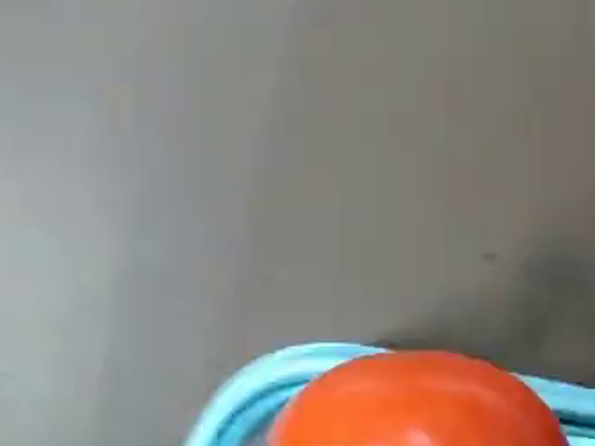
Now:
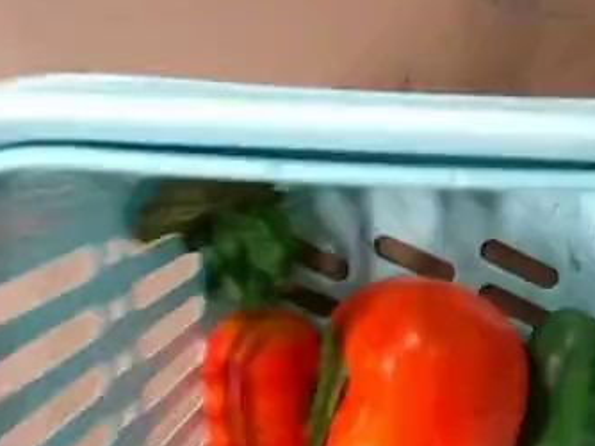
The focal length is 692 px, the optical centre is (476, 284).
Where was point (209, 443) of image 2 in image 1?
out of view
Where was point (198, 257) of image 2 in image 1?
hidden
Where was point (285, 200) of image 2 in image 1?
hidden
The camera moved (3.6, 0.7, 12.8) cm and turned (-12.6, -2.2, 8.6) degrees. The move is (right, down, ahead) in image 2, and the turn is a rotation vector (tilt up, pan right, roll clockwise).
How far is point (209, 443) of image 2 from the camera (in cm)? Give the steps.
Same point in image 1: out of view, so can't triangulate
Depth by eye ≈ 26.0 cm
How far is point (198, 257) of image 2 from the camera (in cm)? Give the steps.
Same point in image 1: hidden, so can't triangulate
Depth by eye ≈ 24.8 cm
